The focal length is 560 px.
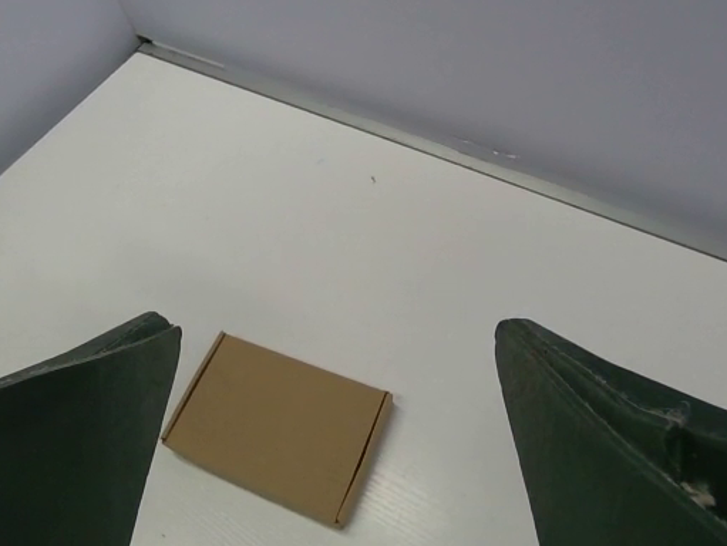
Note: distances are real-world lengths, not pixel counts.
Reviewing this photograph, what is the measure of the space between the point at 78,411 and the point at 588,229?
0.675 m

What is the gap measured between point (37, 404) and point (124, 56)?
1.068 metres

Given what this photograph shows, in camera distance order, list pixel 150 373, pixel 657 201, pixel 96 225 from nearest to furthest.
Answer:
pixel 150 373 < pixel 657 201 < pixel 96 225

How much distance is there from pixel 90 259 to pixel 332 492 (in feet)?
1.483

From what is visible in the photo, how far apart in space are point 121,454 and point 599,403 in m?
0.090

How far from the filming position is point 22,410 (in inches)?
3.14

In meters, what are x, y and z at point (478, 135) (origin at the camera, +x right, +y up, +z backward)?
(0.155, 0.185, -0.752)

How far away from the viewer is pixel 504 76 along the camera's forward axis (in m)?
0.653

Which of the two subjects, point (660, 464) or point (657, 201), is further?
point (657, 201)

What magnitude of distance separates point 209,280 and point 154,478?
0.778ft

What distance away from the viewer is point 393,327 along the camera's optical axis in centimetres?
64.1

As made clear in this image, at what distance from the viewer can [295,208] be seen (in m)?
0.743

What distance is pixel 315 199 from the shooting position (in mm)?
747

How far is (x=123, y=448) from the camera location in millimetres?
112

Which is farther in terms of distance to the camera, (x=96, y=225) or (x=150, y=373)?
(x=96, y=225)

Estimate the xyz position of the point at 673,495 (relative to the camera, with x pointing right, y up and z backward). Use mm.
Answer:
(39, -28, -72)

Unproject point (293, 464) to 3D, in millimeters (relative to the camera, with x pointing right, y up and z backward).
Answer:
(-68, -186, -549)

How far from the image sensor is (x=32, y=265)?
73.8cm

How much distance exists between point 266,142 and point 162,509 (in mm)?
500

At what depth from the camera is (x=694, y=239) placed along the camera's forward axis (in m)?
0.667

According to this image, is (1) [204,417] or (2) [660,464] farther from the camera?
(1) [204,417]

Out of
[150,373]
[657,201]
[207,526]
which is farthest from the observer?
[657,201]

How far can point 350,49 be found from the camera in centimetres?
74.4
